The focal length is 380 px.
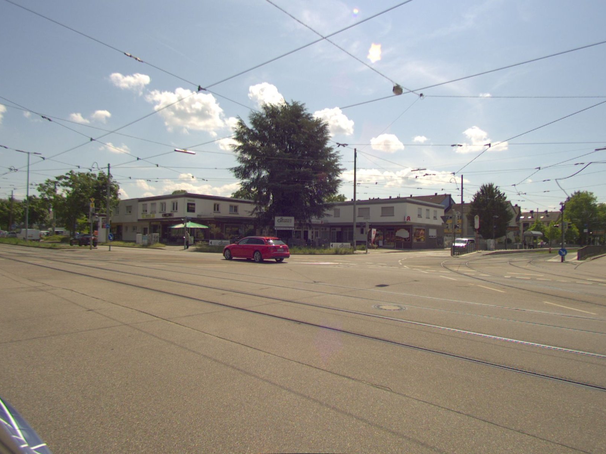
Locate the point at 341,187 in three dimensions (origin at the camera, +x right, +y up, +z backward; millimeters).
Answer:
(4653, 4652, -45210)

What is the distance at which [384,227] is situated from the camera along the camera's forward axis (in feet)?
188

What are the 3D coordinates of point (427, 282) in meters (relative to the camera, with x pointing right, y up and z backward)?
(4.32, -1.86, -13.04)

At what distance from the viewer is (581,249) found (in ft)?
107

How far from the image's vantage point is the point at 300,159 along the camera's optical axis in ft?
150

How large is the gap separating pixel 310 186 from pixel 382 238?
18809 millimetres

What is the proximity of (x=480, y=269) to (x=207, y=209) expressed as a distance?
41.7 meters

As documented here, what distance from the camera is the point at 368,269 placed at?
59.1ft

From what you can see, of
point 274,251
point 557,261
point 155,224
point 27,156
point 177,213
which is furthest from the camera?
point 155,224

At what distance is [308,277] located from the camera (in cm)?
1437

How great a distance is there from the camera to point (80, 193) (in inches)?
2206

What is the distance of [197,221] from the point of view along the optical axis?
5335 cm

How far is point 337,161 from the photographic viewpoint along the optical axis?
151ft

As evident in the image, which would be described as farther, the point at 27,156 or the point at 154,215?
the point at 154,215

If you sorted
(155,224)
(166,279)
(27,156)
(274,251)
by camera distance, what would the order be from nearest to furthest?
(166,279), (274,251), (27,156), (155,224)

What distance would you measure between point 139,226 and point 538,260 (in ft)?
190

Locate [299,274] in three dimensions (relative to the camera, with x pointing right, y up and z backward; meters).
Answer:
(-0.15, -1.85, -15.22)

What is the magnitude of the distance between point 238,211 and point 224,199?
3.17 meters

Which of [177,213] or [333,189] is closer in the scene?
[333,189]

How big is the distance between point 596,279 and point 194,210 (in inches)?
1828

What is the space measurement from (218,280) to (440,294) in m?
7.09

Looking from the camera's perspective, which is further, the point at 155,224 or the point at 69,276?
the point at 155,224

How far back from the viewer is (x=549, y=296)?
10.4m
